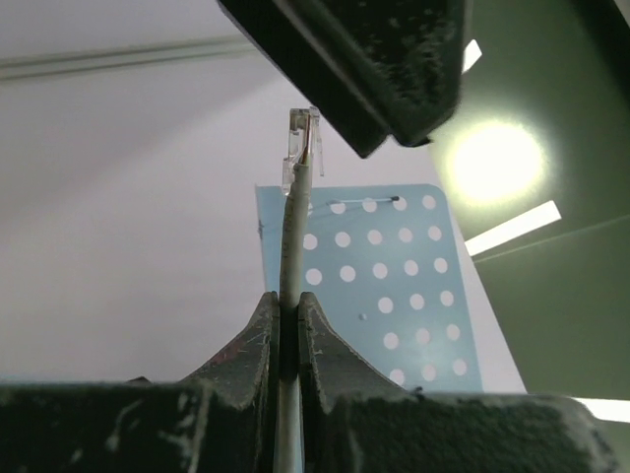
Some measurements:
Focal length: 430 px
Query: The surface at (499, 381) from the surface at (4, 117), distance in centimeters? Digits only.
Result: 100.0
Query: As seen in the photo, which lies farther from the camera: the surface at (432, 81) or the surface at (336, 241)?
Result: surface at (336, 241)
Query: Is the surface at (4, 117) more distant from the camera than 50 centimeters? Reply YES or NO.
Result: YES
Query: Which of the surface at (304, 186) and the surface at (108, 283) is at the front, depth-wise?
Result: surface at (304, 186)
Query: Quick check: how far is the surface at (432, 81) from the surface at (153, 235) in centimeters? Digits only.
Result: 73.7
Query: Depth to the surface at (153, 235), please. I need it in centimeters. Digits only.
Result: 74.4
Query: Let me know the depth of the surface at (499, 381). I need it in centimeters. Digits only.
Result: 75.6
